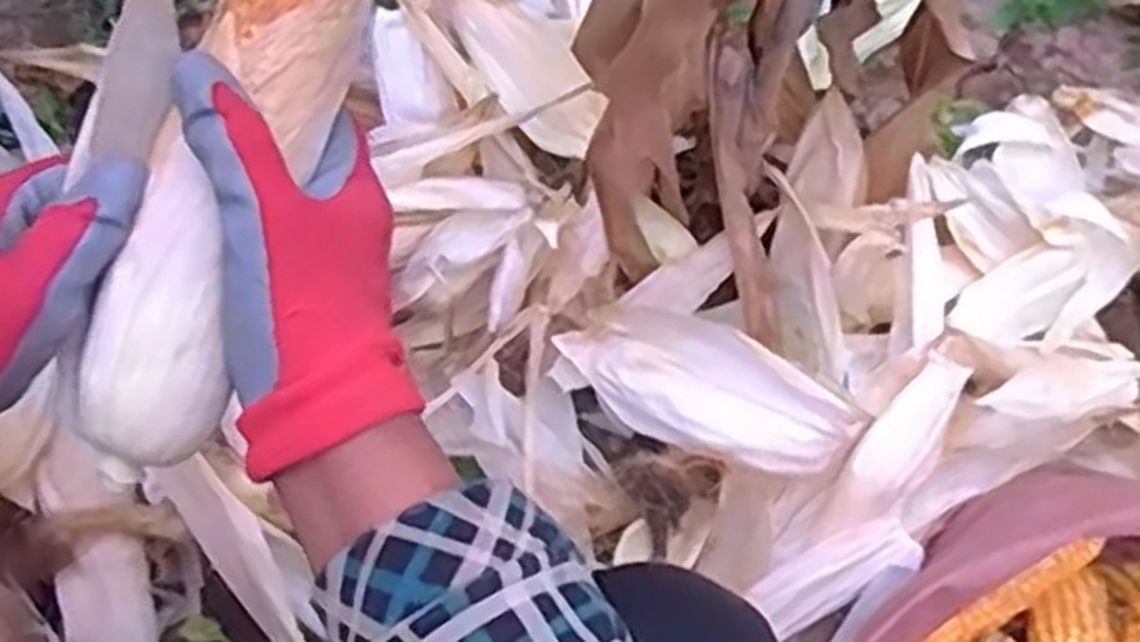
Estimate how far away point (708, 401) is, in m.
0.762
